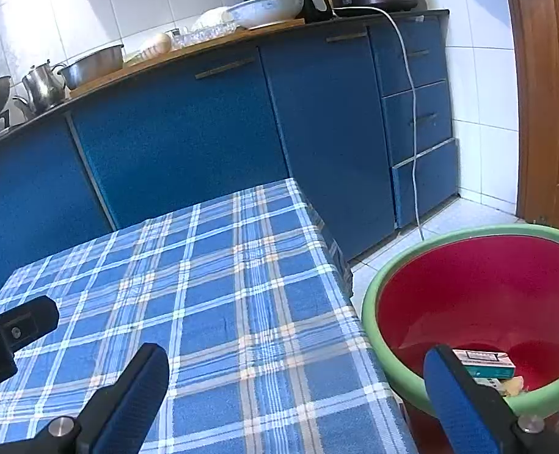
closer: the small green-and-white box located at 483,362 or the surface at 547,439 = The surface at 547,439.
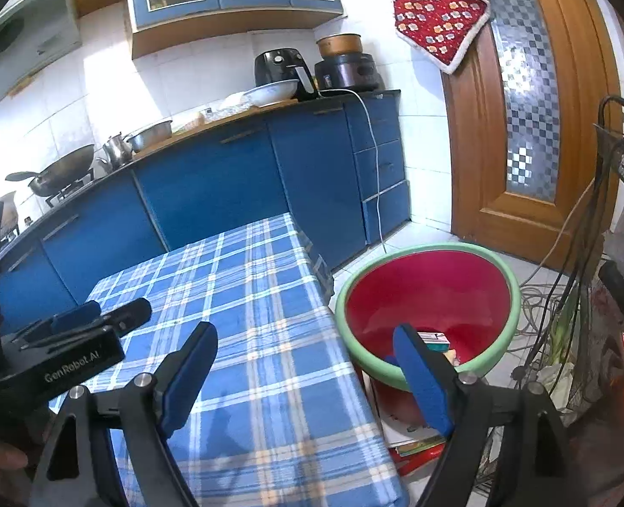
closer: the surface at 398,436 or the surface at 293,52 = The surface at 398,436.
